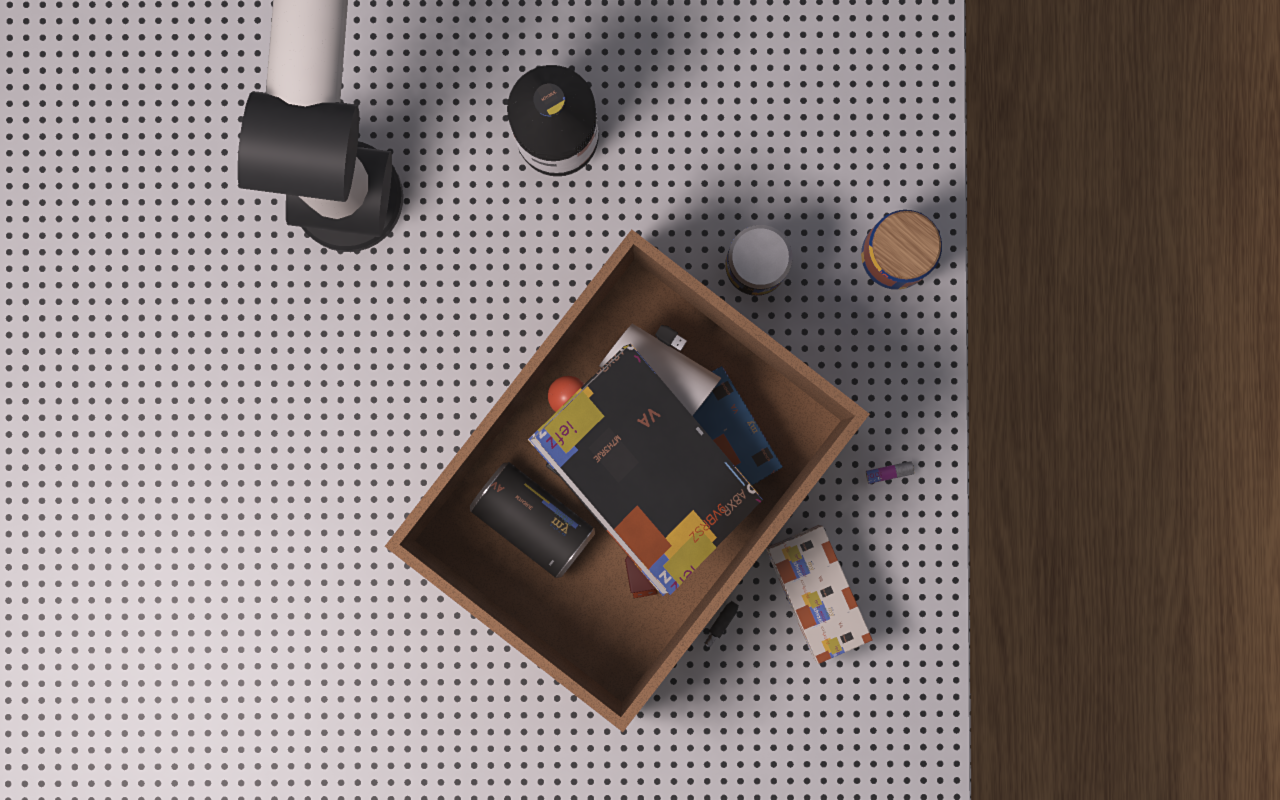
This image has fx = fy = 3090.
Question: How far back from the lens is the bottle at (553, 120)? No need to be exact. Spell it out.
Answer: three hundred two centimetres

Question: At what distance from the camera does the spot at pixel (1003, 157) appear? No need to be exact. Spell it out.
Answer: three hundred ninety-three centimetres

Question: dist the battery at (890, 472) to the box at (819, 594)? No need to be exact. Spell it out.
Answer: sixteen centimetres

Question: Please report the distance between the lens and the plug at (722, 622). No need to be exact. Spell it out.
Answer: three hundred twenty-seven centimetres

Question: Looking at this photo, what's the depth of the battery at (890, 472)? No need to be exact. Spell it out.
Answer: three hundred twenty-seven centimetres

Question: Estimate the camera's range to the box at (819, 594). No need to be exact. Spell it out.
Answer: three hundred twenty-one centimetres

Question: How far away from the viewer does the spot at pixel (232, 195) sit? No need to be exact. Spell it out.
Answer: three hundred thirty centimetres

